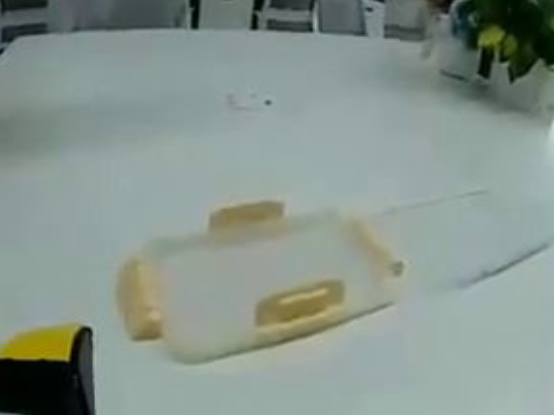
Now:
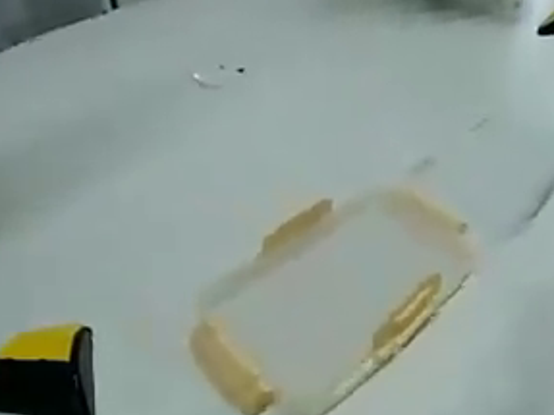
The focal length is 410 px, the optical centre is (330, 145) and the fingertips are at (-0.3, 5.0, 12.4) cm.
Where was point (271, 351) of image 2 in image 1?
[177, 298]
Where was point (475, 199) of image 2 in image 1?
[424, 250]
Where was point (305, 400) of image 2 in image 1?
[185, 344]
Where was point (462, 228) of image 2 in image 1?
[396, 267]
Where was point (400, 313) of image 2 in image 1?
[285, 298]
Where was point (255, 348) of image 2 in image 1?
[165, 291]
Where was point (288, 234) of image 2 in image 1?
[232, 219]
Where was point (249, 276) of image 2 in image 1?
[193, 245]
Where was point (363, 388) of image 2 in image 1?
[239, 355]
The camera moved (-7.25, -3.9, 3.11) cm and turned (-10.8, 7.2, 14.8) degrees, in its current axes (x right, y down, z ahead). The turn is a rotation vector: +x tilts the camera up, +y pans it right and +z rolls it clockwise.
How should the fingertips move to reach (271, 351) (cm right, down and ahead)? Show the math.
In image 1: (177, 298)
Lens distortion: noticeable, but triangulation still works here
Corrected for the turn = (177, 298) rotated by (10.8, -7.2, -14.8) degrees = (162, 260)
Disparity in x = 162 - 271 = -109 px
Pixels from centre = 162 - 330 = -168 px
Depth = (focal length * move right - pixels from centre * move ahead) / disparity = (410 * (-7.25) - (-168) * 3.11) / (-109) = (-2972.5 - (-522.48)) / (-109) = -2450.02 / (-109) = 22.5 cm
Right of the camera ~ -3.6 cm
Down from the camera ~ 12.5 cm
From the fingertips = (right, down, depth) - fingertips = (-3.6, 12.5, 22.5) - (-0.3, 5.0, 12.4) = (-3.3, 7.5, 10.1) cm
Between the fingers? no
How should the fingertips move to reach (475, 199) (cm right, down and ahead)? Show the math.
In image 1: (424, 250)
Lens distortion: small
Corrected for the turn = (424, 250) rotated by (10.8, -7.2, -14.8) degrees = (383, 150)
Disparity in x = 383 - 475 = -92 px
Pixels from centre = 383 - 330 = 53 px
Depth = (focal length * move right - pixels from centre * move ahead) / disparity = (410 * (-7.25) - 53 * 3.11) / (-92) = (-2972.5 - 164.83) / (-92) = -3137.33 / (-92) = 34.1 cm
Right of the camera ~ 12.7 cm
Down from the camera ~ 4.7 cm
From the fingertips = (right, down, depth) - fingertips = (12.7, 4.7, 34.1) - (-0.3, 5.0, 12.4) = (13.0, -0.3, 21.7) cm
Between the fingers? no
